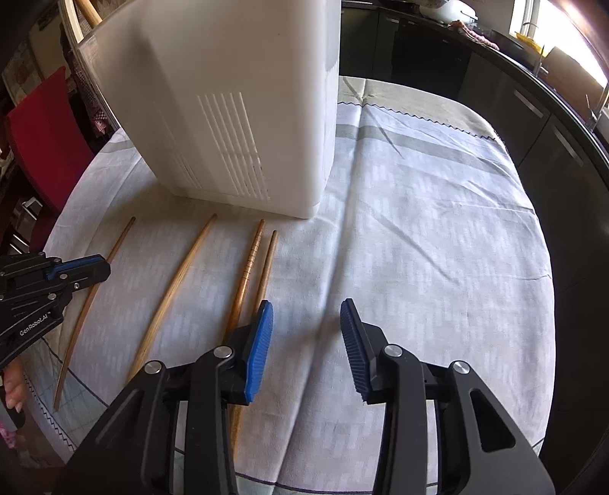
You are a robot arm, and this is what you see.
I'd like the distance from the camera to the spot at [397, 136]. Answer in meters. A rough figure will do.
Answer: 0.20 m
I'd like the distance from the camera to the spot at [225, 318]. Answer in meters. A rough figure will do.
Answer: 0.13 m
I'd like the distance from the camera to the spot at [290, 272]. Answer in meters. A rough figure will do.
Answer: 0.14 m
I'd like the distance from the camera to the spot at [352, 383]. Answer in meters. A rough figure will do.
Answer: 0.11 m
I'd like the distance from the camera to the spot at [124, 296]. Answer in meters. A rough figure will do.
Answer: 0.14 m
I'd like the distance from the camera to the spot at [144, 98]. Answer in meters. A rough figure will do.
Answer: 0.08 m
